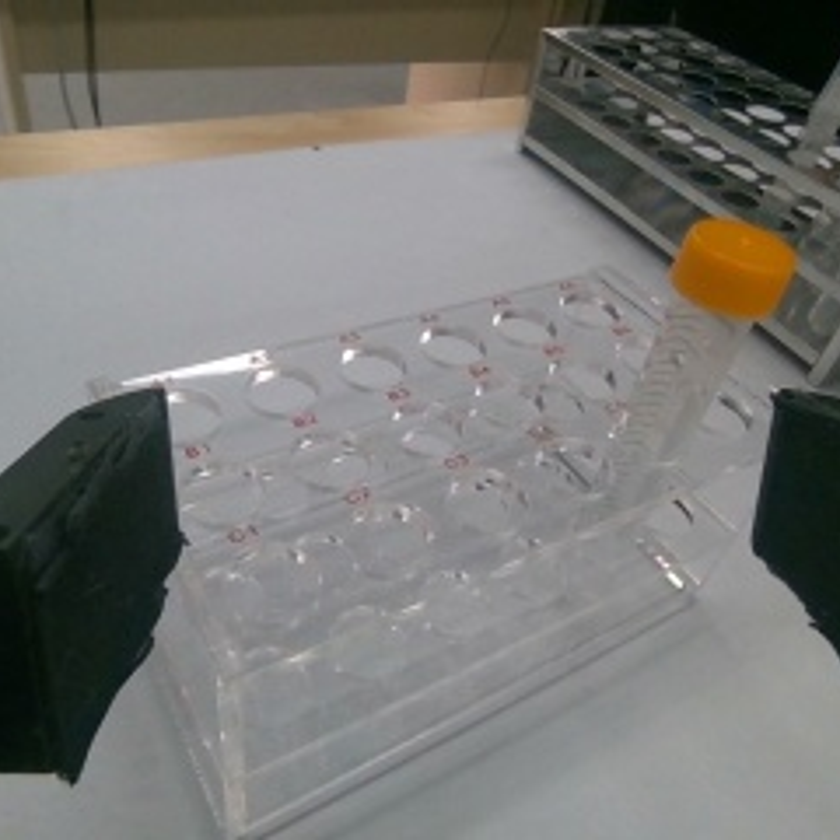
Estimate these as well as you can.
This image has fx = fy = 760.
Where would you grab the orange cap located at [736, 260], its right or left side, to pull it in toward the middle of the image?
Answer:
left
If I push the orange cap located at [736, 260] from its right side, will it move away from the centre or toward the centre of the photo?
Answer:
toward the centre
